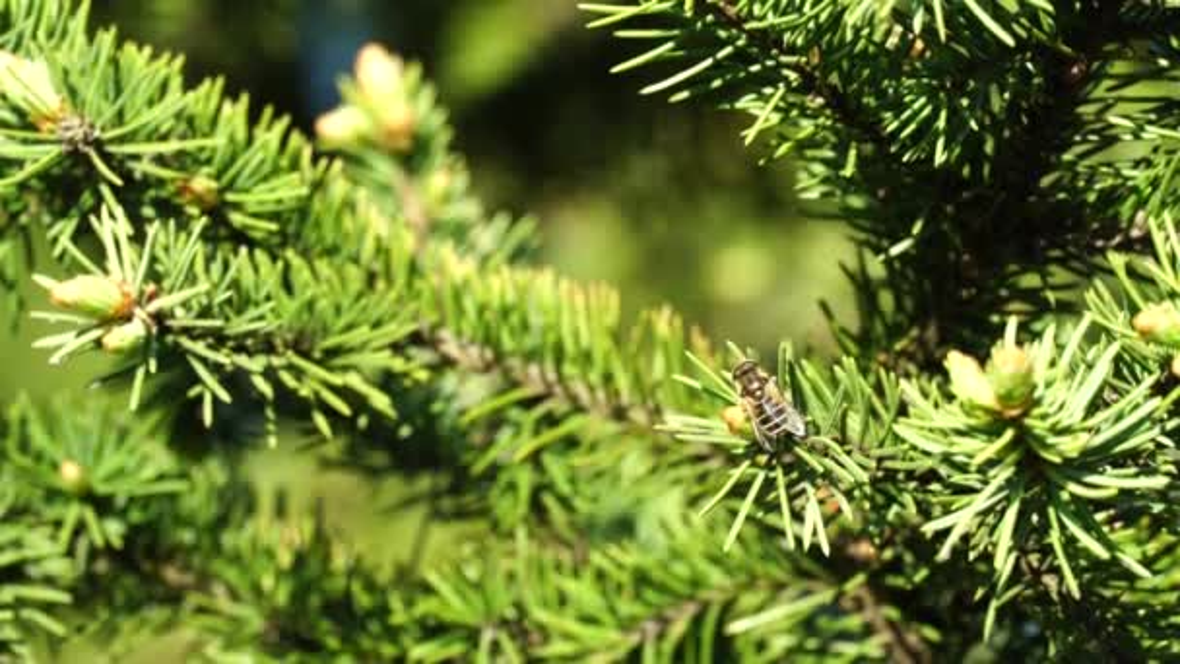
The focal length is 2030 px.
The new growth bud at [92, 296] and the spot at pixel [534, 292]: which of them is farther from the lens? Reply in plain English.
Probably the spot at pixel [534, 292].
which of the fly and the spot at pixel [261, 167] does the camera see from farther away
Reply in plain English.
The spot at pixel [261, 167] is the more distant one.
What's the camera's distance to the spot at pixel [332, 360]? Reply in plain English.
It's about 33 cm away.
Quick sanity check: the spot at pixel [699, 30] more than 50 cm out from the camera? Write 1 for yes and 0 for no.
0
